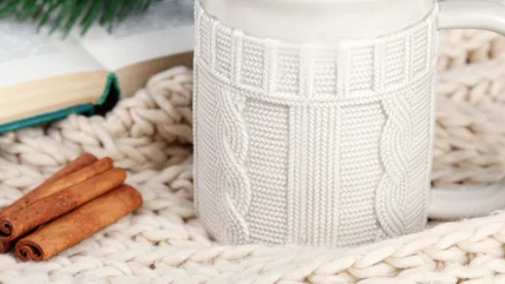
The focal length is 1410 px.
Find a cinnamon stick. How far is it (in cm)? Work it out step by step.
Pixel: (78, 224)
Endpoints: (17, 257), (138, 192)
Span in the image = sqrt((138 - 17)^2 + (257 - 192)^2) = 137 px
Actual span ≈ 5.1 cm
Depth = focal length * actual span / span in the image = 1410 * 5.1 / 137 = 52.5 cm
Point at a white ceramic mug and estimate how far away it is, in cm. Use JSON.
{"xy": [335, 88], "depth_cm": 46.8}
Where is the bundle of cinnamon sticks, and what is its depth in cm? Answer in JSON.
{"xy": [60, 211], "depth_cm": 52.0}
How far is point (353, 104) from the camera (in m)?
0.472
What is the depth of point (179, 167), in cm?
56.2
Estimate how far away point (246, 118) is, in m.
0.482
